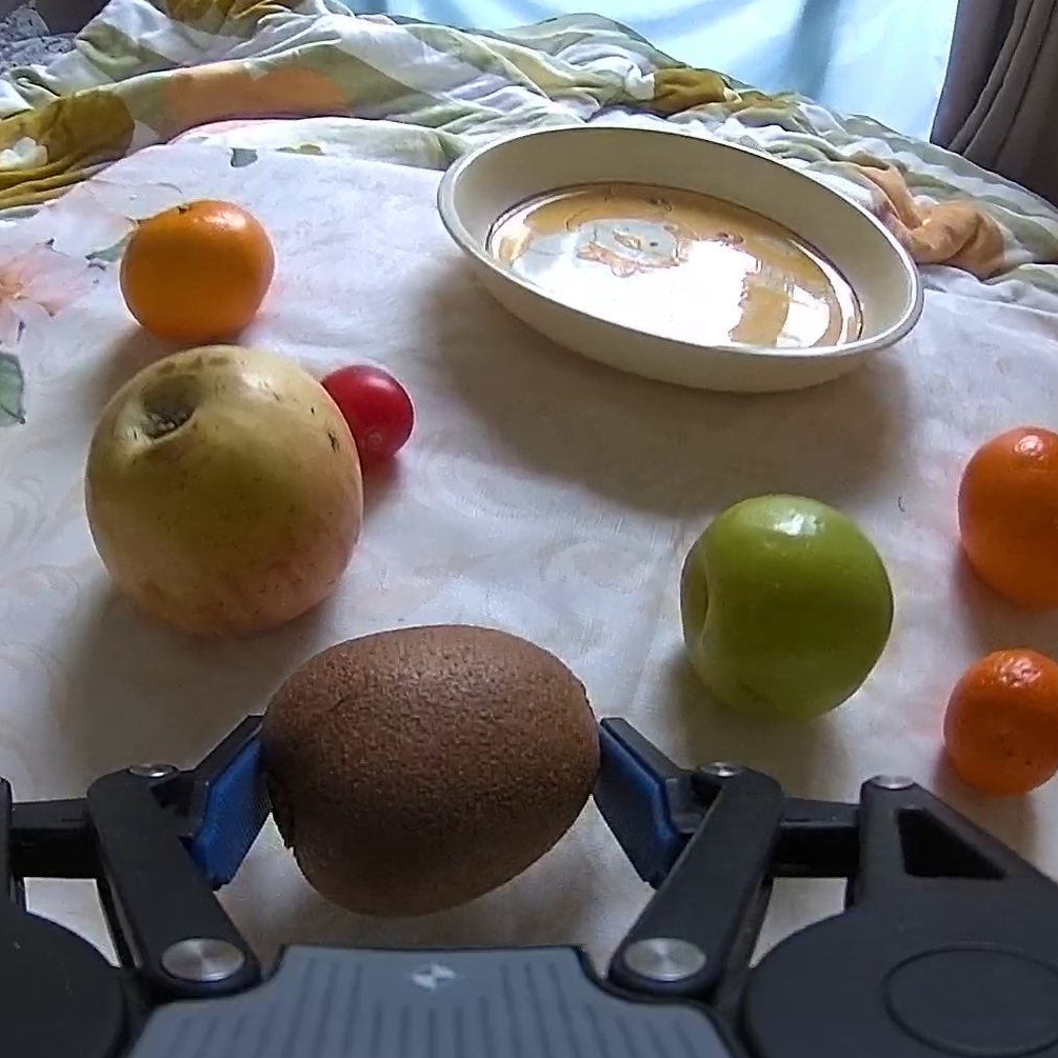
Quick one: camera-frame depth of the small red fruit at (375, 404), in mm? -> 223 mm
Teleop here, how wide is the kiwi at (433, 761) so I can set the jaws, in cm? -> 5.3 cm
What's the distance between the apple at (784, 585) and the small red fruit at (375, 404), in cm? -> 12.4 cm
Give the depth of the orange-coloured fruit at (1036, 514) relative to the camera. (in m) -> 0.177 m
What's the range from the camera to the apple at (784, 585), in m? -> 0.154 m
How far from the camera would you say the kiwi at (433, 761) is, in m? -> 0.110 m
